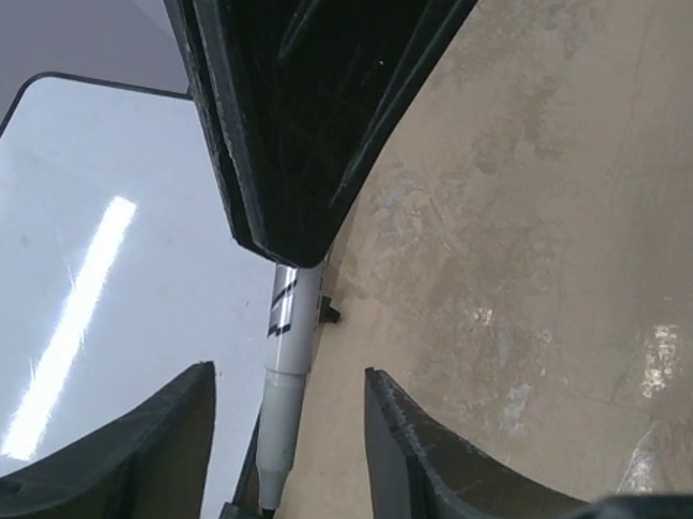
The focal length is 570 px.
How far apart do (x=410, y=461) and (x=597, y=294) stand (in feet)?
0.873

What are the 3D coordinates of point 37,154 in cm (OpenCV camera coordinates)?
(-25.9, -8.8, 46.7)

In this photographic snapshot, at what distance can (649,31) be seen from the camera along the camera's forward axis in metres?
0.378

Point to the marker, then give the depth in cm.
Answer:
(290,357), 11.3 cm

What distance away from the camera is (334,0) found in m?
0.100

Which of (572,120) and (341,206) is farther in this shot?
(572,120)

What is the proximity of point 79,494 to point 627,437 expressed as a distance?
0.919ft

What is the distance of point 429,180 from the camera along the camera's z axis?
42.9 centimetres

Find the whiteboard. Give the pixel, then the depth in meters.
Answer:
(65, 300), 0.416 meters

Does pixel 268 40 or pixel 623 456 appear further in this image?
pixel 623 456

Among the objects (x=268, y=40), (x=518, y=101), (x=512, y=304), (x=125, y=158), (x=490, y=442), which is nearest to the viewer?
(x=268, y=40)

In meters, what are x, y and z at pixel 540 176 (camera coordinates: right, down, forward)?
(0.125, -0.053, 0.376)

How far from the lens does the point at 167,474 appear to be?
9.1 cm

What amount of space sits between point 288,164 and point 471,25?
0.430 meters

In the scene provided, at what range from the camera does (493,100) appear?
42.9 centimetres

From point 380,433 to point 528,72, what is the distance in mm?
374

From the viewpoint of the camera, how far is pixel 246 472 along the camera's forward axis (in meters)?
0.362

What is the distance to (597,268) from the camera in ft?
1.069

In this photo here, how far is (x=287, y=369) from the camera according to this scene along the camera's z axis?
0.370 feet
